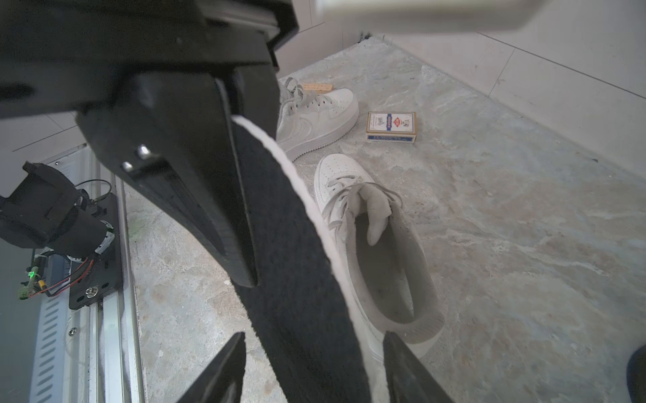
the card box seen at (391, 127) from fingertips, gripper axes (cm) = 14.5 right; 3.3 up; 38.8 forward
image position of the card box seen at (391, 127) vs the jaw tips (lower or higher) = higher
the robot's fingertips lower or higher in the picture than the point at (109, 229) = lower
